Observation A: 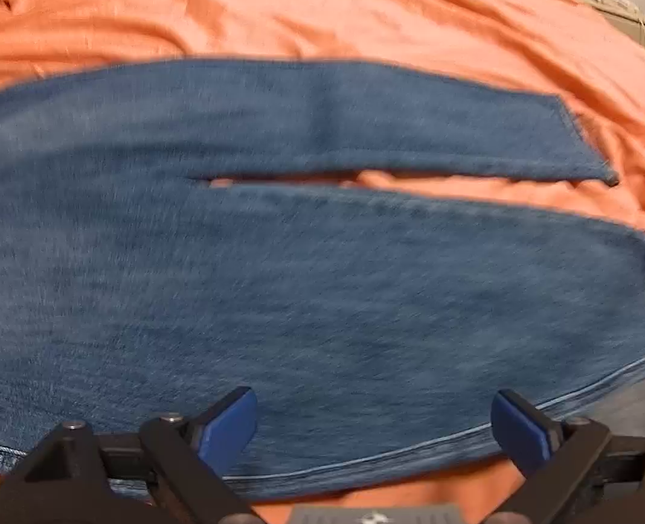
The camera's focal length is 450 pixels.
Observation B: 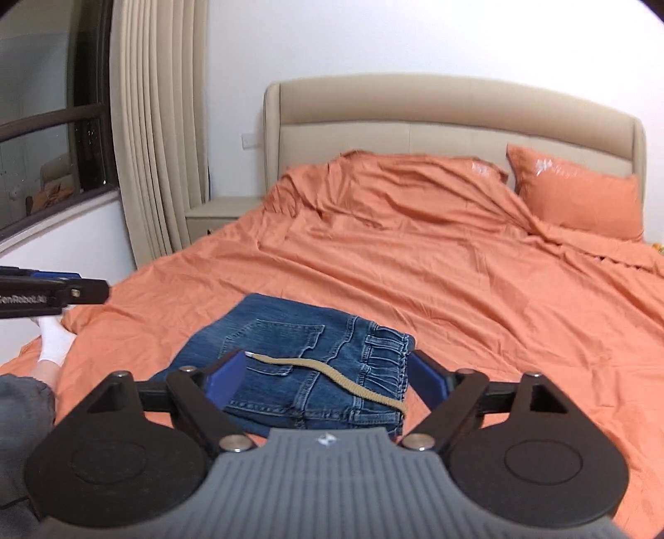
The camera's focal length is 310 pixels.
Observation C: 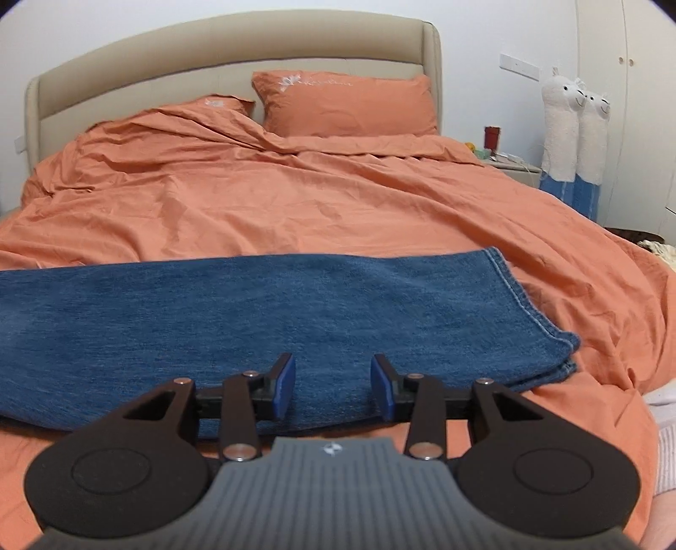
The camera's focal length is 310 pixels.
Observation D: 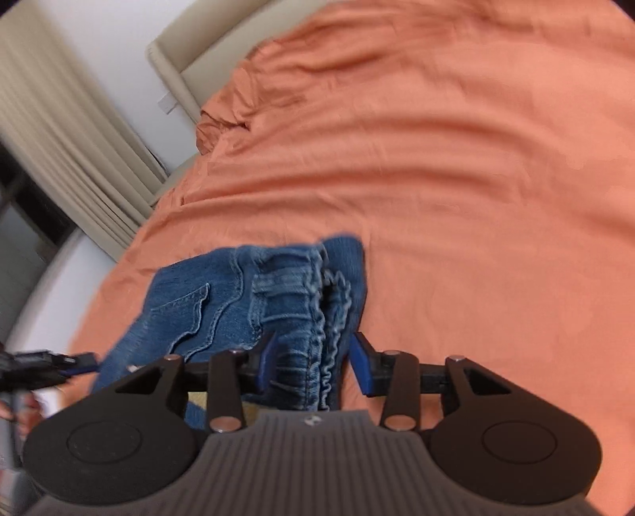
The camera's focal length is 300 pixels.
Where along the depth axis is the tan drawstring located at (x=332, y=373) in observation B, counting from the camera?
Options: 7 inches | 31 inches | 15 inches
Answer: 15 inches
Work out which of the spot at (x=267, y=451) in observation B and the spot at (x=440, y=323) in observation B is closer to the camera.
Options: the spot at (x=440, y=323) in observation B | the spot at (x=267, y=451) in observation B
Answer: the spot at (x=267, y=451) in observation B
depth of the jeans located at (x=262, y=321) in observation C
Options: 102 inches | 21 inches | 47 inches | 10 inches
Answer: 10 inches
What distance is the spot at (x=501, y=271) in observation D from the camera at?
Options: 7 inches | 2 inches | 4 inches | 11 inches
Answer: 7 inches
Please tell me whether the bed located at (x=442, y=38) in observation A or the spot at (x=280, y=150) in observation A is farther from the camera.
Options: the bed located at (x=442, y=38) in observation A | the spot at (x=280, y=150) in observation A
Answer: the bed located at (x=442, y=38) in observation A
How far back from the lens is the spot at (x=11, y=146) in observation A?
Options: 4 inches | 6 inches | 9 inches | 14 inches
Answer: 14 inches
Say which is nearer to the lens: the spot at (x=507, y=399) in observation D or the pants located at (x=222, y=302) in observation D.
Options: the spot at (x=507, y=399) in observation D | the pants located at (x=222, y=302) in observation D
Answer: the spot at (x=507, y=399) in observation D
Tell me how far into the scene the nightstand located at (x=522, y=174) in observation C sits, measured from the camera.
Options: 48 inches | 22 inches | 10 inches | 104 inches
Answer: 48 inches
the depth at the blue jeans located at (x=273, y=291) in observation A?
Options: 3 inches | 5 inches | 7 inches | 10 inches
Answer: 10 inches
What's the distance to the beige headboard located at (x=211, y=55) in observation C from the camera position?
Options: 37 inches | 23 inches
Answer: 37 inches
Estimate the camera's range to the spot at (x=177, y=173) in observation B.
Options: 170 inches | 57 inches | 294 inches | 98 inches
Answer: 57 inches
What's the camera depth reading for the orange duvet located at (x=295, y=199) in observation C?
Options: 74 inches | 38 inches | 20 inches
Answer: 20 inches
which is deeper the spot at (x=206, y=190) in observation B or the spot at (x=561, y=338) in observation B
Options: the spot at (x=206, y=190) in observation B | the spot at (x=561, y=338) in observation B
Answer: the spot at (x=206, y=190) in observation B
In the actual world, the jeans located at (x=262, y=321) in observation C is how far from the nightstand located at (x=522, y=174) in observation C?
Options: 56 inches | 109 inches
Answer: 56 inches
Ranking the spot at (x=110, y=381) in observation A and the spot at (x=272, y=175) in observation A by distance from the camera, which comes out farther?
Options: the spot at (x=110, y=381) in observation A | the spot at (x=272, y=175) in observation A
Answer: the spot at (x=272, y=175) in observation A
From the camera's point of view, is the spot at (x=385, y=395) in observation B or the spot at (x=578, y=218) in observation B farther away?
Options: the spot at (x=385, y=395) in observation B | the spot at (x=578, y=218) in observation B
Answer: the spot at (x=578, y=218) in observation B
